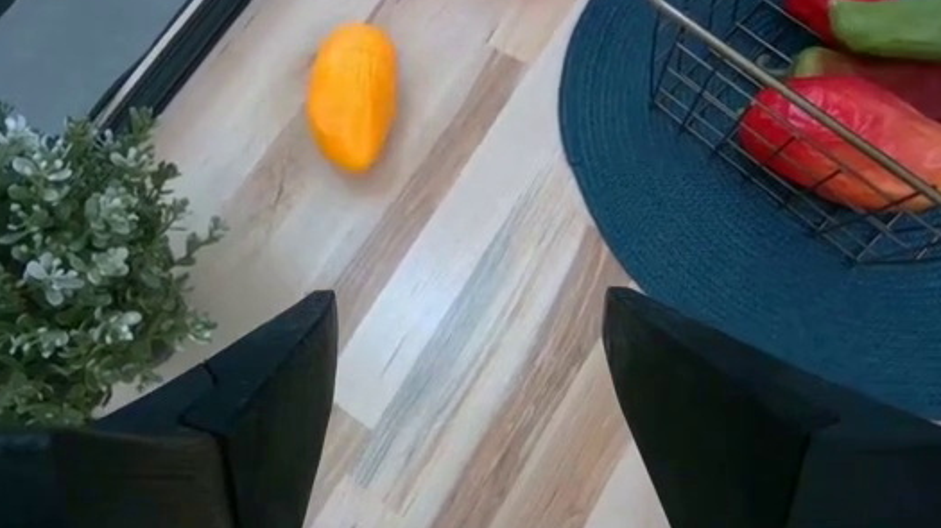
The orange pepper at pixel [352, 86] less wide than 10 cm? Yes.
please estimate depth for the bushy potted plant
Give it in cm. 22.5 cm.
